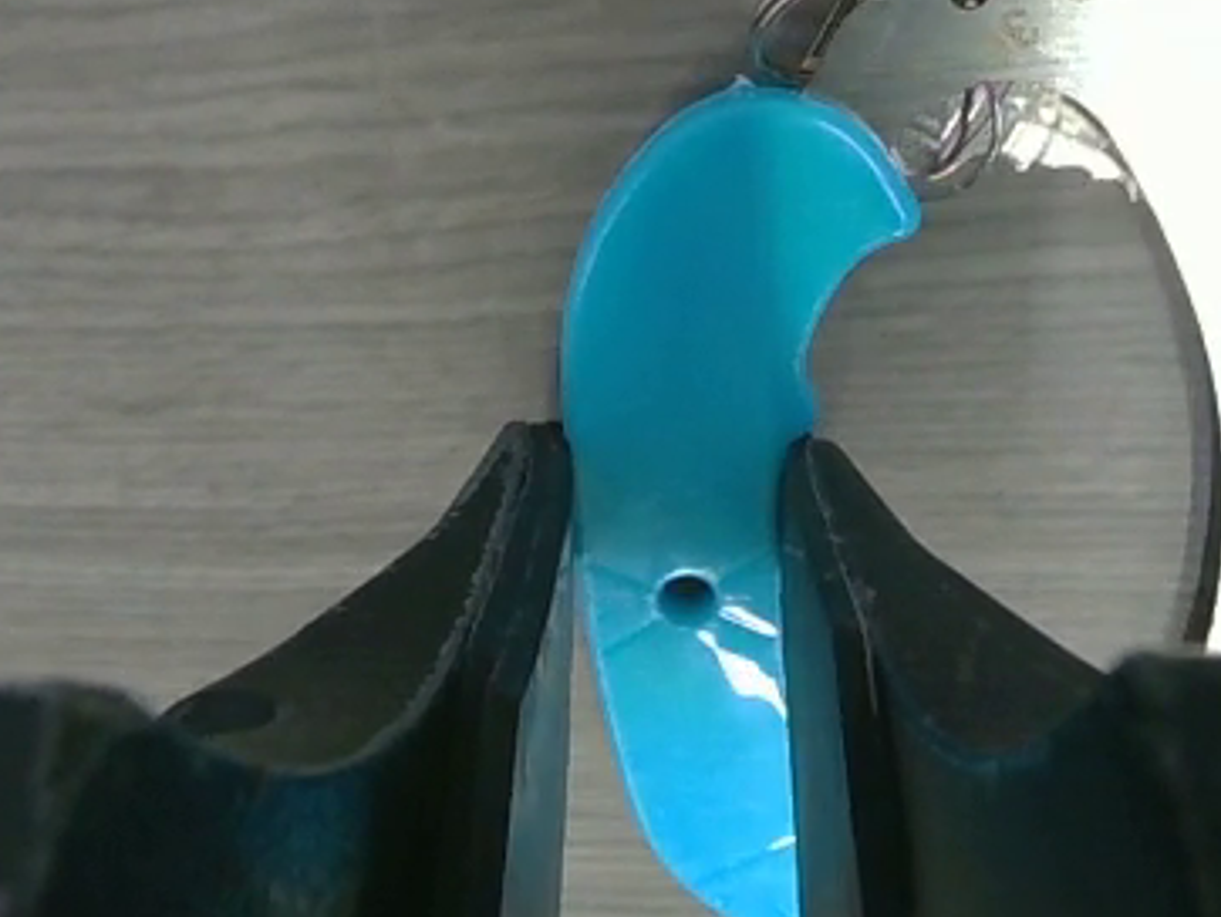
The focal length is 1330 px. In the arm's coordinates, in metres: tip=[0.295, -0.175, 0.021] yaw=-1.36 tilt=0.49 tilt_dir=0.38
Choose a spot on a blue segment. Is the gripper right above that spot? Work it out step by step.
Blue segment: at (723, 244)
Going straight down, the gripper lands at: (678, 466)
Error right in the image ≈ 0.005 m
Error up in the image ≈ 0.029 m
Image right, in the arm's axes = (cos(yaw), sin(yaw)) = (cos(-1.36), sin(-1.36)) = (0.209, -0.978)
Image up, in the arm's axes = (-sin(yaw), cos(yaw)) = (0.978, 0.209)
Move = error right × image right + error up × image up = 0.005 × (0.209, -0.978) + 0.029 × (0.978, 0.209) = (0.029, 0.001) m
Goal = tip + move = (0.295, -0.175) + (0.029, 0.001) = (0.324, -0.174) m
Length of the move = √(0.029² + 0.001²) = 0.029 m
Lined up (within 0.02 m)? 0.029 ≥ 0.02, so no
